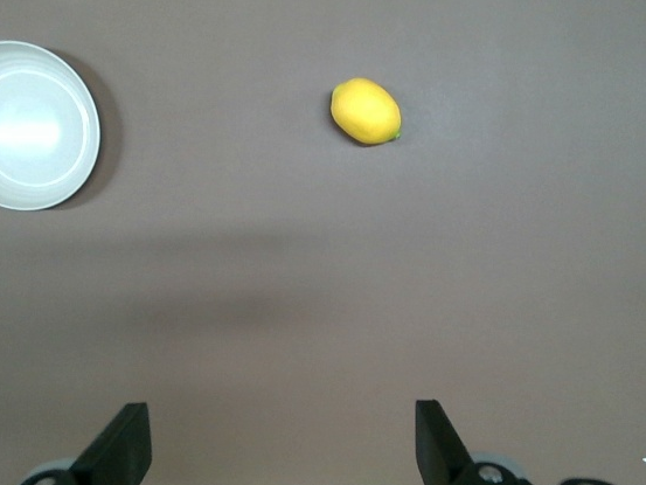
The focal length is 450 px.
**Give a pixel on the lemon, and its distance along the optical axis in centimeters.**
(366, 110), 51.1 cm

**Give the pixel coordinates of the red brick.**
I can't tell, because I don't see any red brick.

